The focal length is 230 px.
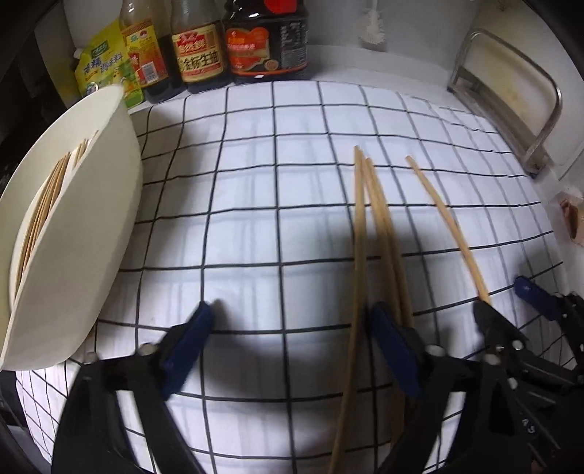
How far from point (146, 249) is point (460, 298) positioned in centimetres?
22.1

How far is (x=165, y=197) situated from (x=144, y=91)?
0.219m

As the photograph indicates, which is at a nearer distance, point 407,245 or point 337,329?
point 337,329

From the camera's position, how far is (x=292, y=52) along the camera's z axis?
180mm

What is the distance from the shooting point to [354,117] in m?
0.182

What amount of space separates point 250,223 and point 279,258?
0.100ft

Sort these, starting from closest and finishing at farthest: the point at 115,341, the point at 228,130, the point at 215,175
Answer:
the point at 115,341 → the point at 215,175 → the point at 228,130

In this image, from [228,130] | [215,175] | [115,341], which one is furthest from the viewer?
[228,130]

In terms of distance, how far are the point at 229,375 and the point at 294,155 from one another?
0.159m

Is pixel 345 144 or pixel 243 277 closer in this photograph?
pixel 243 277

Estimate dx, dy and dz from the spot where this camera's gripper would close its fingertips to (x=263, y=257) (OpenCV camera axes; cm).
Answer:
(-1.6, -2.8, 0.1)

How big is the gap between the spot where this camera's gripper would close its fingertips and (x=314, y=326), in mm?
22

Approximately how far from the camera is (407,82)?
257 millimetres

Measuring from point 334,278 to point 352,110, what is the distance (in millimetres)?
165

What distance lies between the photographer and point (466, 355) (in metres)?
0.101

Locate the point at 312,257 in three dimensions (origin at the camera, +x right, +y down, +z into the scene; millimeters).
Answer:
(12, 8, 132)

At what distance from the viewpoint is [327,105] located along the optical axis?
0.607 feet

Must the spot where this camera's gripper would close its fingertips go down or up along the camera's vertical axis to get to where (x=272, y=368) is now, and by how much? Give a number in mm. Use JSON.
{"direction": "down", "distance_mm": 31}

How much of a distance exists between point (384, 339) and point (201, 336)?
8.7cm

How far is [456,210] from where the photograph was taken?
14.7cm

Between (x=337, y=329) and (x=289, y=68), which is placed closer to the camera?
(x=337, y=329)

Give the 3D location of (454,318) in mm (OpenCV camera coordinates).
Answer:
(107, 48, 112)

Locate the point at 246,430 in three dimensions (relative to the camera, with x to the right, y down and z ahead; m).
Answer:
(-0.024, 0.100, 0.089)

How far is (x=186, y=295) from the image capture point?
12.1 cm

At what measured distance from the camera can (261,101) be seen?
185 millimetres

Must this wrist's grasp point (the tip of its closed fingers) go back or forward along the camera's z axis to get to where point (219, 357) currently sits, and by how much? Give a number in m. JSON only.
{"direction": "back", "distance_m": 0.024}

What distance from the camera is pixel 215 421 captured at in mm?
90
